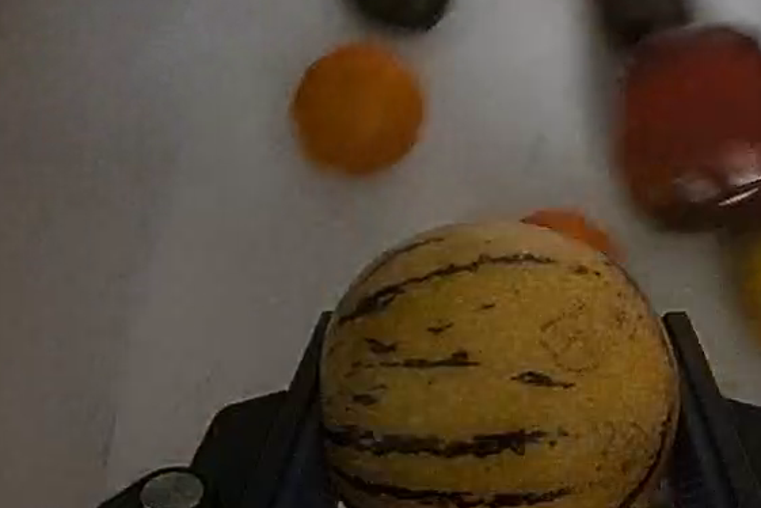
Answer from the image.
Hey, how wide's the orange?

1.7 in

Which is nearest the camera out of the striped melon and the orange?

the striped melon

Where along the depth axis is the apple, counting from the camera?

8.6 in

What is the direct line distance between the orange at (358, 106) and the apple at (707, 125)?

4.0 in

